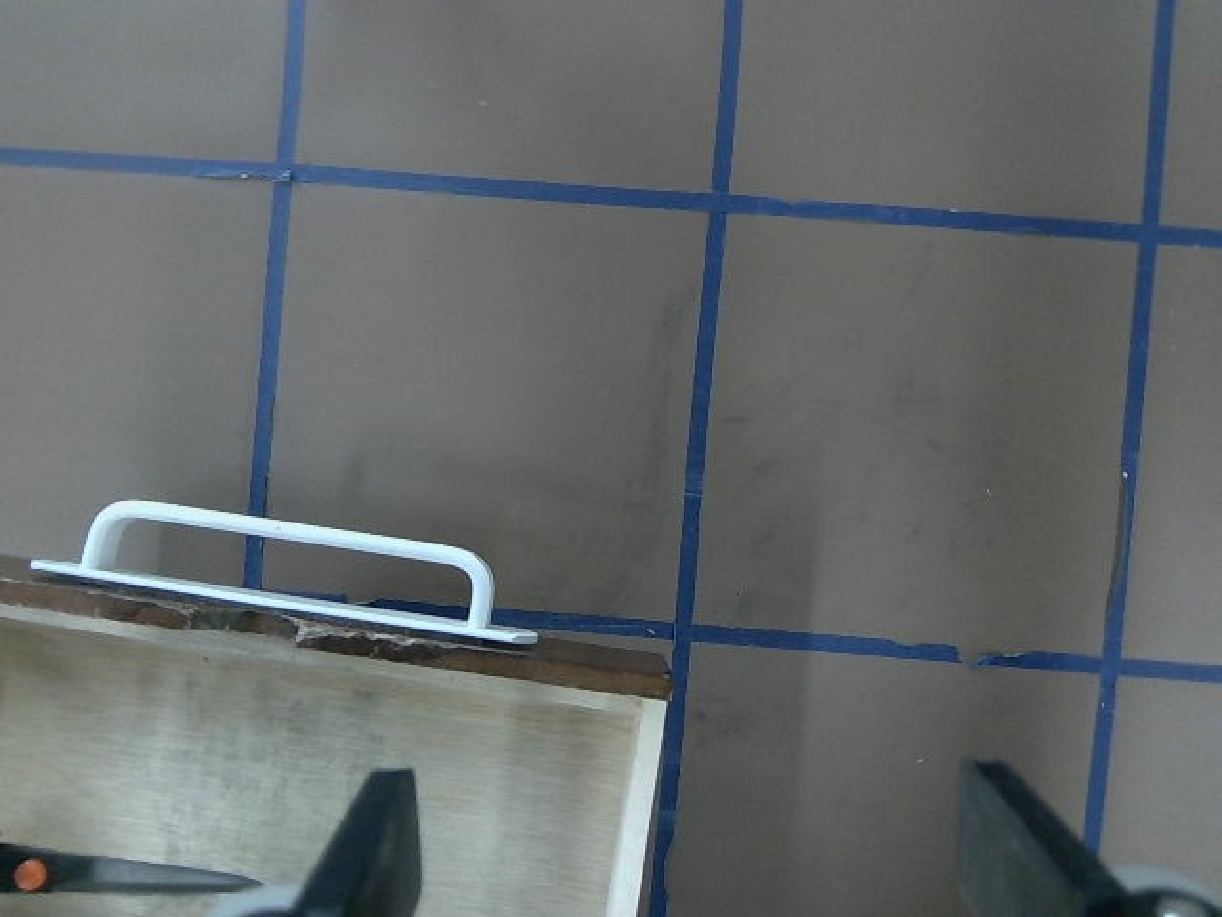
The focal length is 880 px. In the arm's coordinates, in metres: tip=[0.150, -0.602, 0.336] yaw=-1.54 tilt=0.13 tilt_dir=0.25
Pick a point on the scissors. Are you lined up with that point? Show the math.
Scissors: at (31, 870)
Going straight down, the gripper lands at: (656, 579)
Error right in the picture ≈ -0.214 m
Error up in the picture ≈ -0.071 m
Picture right, in the arm's axes = (cos(yaw), sin(yaw)) = (cos(-1.54), sin(-1.54)) = (0.031, -1.000)
Picture up, in the arm's axes = (-sin(yaw), cos(yaw)) = (1.000, 0.031)
Move = error right × picture right + error up × picture up = -0.214 × (0.031, -1.000) + (-0.071) × (1.000, 0.031) = (-0.078, 0.212) m
New position = tip + move = (0.150, -0.602) + (-0.078, 0.212) = (0.072, -0.390) m
Length of the move = √((-0.078)² + 0.212²) = 0.226 m
Lined up (within 0.02 m)? 0.226 ≥ 0.02, so no
